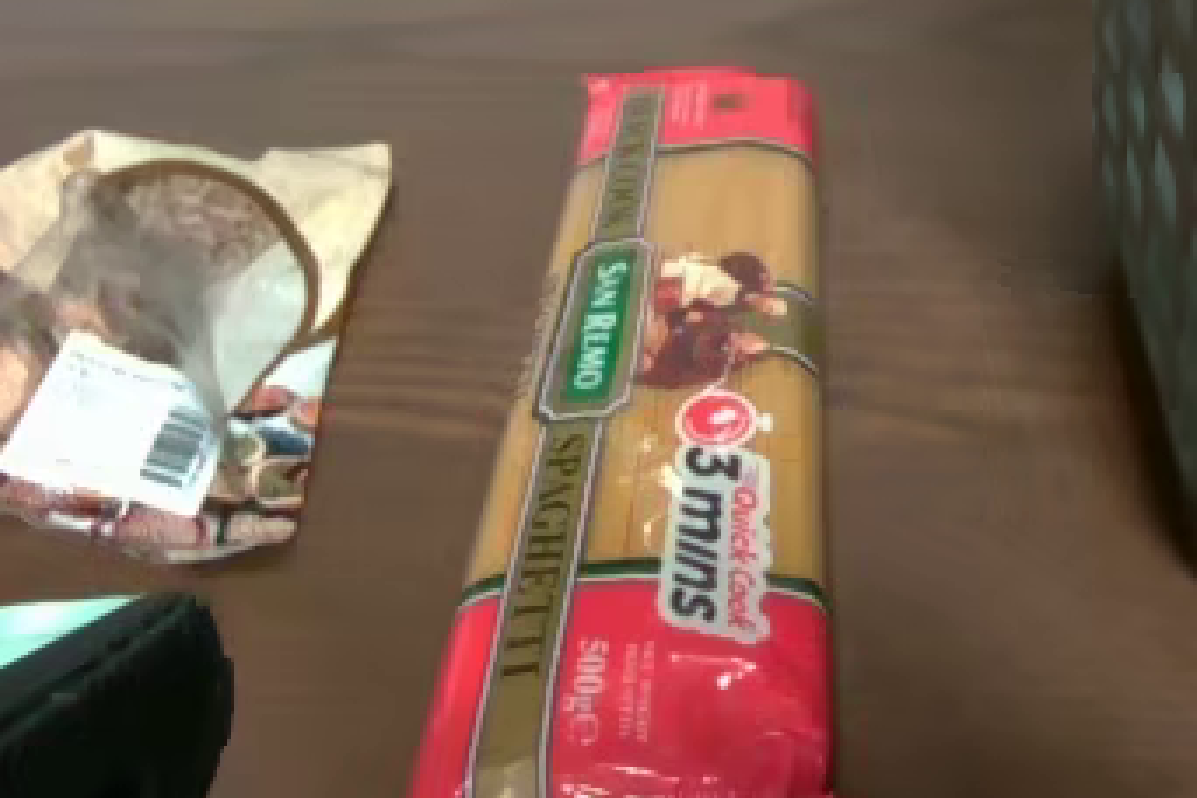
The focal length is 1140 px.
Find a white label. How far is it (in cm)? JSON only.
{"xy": [113, 435], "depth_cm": 30.6}
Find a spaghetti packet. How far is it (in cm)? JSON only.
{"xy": [628, 743], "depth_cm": 22.5}
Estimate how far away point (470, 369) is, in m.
0.36
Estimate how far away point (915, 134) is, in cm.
45.7
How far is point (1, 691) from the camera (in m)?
0.08
